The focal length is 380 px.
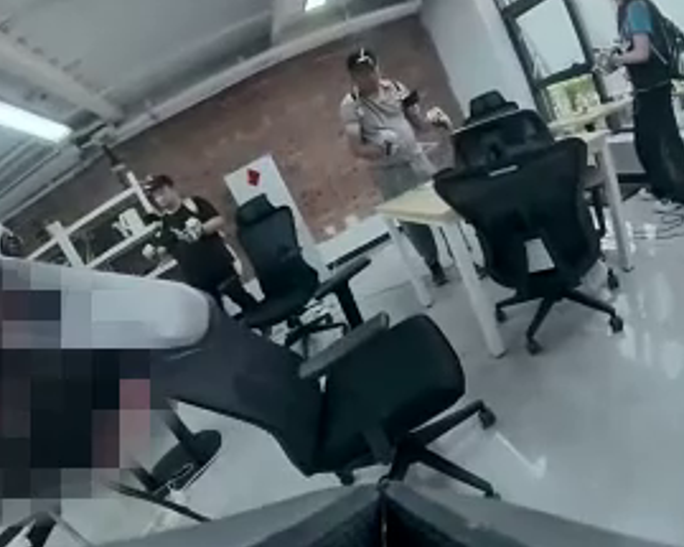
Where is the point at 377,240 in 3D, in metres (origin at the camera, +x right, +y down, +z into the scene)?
(0.441, -0.418, 4.786)

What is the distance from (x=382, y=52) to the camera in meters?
4.356

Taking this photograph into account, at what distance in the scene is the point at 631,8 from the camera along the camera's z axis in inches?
65.60

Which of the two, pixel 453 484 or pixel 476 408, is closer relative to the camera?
pixel 453 484

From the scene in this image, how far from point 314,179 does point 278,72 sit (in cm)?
132.8

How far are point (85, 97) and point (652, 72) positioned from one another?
4345 millimetres

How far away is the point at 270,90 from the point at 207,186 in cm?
134.1

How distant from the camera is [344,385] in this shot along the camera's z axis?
48.33 inches

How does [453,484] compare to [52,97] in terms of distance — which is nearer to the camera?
[453,484]

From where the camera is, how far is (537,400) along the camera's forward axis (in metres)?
1.307

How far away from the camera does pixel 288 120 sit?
4.393 m

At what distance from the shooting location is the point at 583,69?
303.9 cm

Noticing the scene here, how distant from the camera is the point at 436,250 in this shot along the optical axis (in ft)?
9.273

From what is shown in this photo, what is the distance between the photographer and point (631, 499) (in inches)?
30.58

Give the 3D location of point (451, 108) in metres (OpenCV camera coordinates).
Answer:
(1.355, -2.124, 4.590)

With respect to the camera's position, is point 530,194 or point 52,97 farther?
point 52,97

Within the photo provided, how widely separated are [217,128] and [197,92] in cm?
49.1

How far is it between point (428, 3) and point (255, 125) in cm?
253.6

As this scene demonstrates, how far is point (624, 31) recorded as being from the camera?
1.766 meters

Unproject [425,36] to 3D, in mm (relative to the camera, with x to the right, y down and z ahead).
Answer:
(996, -2987, 4374)

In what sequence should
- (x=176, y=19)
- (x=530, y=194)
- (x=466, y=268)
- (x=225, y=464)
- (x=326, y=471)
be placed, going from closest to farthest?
(x=326, y=471) → (x=530, y=194) → (x=466, y=268) → (x=225, y=464) → (x=176, y=19)

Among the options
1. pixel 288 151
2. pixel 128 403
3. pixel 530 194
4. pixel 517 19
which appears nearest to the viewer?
pixel 128 403

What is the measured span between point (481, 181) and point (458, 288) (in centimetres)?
147.5
